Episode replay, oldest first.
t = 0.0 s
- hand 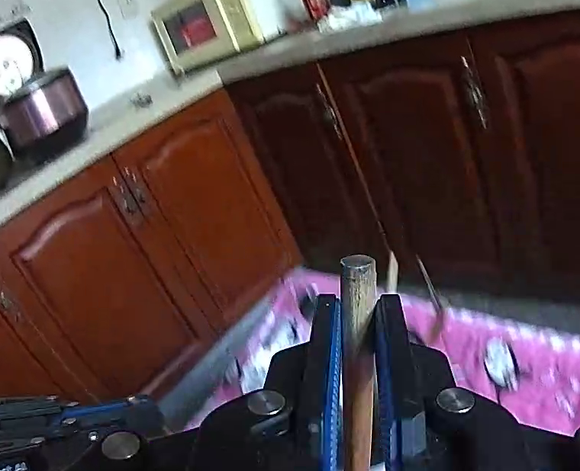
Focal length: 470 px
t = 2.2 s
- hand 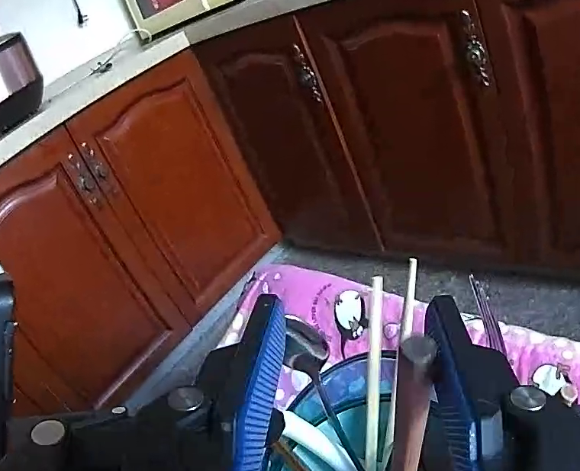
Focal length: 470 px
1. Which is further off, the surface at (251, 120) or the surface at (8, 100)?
The surface at (251, 120)
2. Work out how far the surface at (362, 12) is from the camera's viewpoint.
83.3 centimetres
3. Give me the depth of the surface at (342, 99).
101.4 centimetres
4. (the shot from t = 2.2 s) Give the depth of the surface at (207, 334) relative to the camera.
136.5 centimetres
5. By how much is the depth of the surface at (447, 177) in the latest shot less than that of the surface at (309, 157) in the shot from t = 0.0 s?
34.4 centimetres
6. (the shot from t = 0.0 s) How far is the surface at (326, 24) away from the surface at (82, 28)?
101.1 centimetres
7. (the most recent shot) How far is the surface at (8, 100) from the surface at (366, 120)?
85.3 centimetres
